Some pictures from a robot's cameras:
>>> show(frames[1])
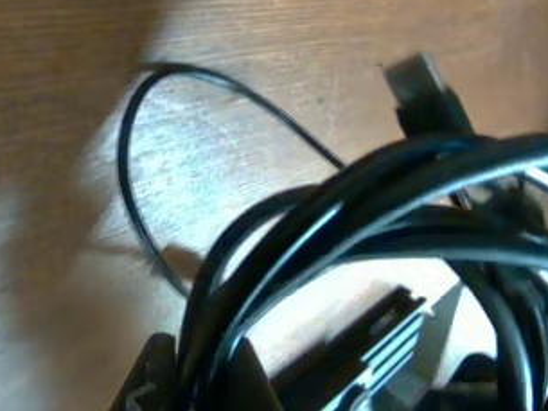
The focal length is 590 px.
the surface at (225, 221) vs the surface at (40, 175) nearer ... The surface at (40, 175)
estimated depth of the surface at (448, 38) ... 14 in
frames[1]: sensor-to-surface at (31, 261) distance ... 7 in
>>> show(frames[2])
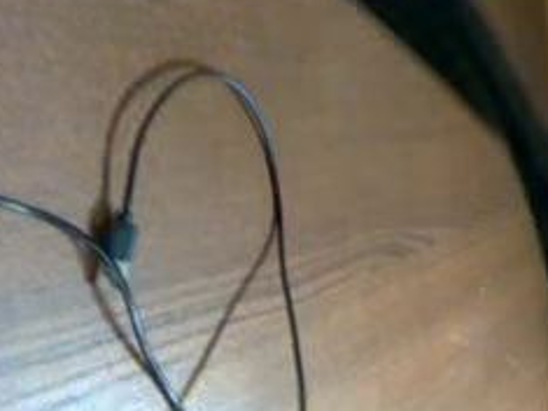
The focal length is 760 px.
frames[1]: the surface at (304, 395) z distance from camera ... 14 in
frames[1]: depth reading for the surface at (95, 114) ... 7 in
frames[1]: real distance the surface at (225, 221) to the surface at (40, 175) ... 4 in
